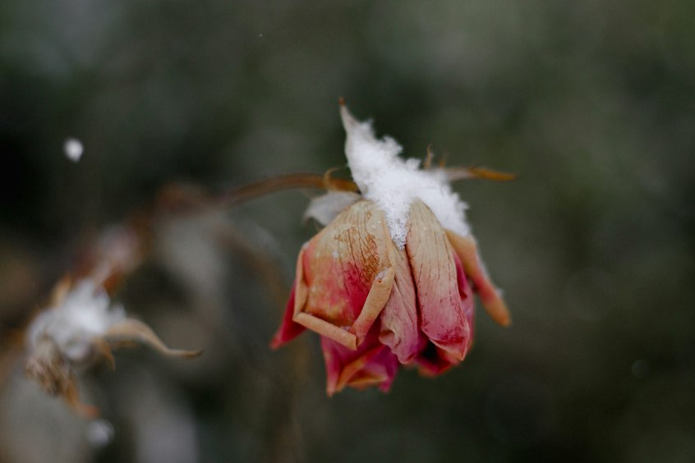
From the lens, the snow cap @ (399, 181) is about 18.1cm away.
In the real world, the longest dimension of the snow cap @ (399, 181) is about 2.6cm.
